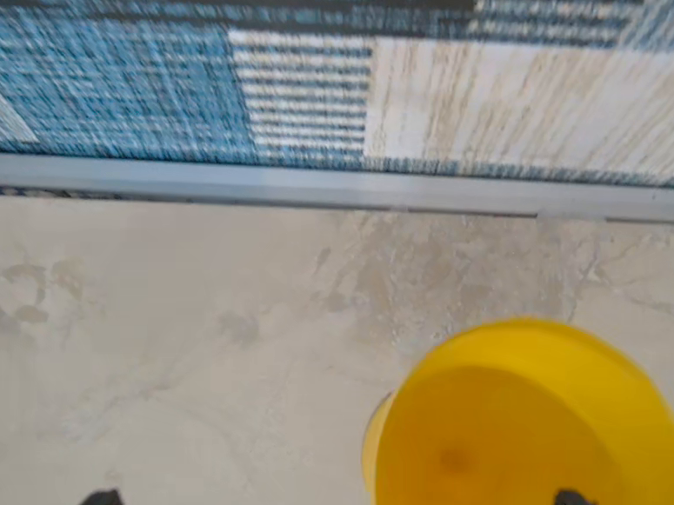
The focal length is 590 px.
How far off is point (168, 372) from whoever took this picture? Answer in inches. That's 13.0 in.
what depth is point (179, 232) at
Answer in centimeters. I'd estimate 35.1 cm.
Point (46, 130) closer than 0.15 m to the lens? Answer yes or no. No.
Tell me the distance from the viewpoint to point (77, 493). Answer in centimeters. Around 31.4 cm.
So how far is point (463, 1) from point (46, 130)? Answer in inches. ~10.5 in
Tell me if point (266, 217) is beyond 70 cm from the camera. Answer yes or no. No.
